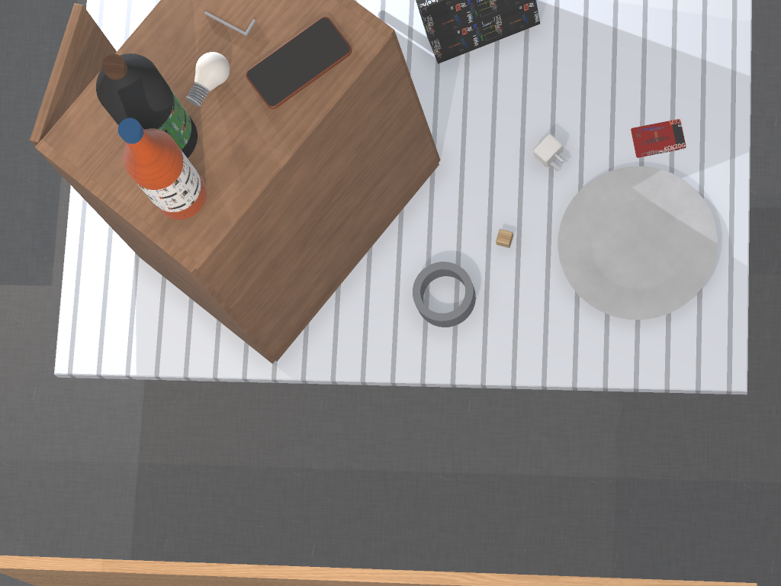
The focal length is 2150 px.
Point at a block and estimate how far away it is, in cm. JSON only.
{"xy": [504, 238], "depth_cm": 362.4}
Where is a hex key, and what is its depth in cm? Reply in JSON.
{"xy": [231, 26], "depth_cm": 311.3}
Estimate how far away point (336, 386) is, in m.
4.568
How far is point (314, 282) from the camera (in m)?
3.535
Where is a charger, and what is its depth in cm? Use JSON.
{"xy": [549, 152], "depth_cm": 363.3}
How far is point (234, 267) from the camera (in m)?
3.160
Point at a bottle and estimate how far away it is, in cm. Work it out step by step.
Pixel: (162, 170)
Edge pixels: (137, 183), (181, 150)
Apparent span = √((181 - 137)² + (183 - 150)²) = 55 px
Physical span ≈ 7.4 cm
Distance from the camera = focal length × physical span / apparent span = 2150 × 7.4 / 55 = 289.3 cm
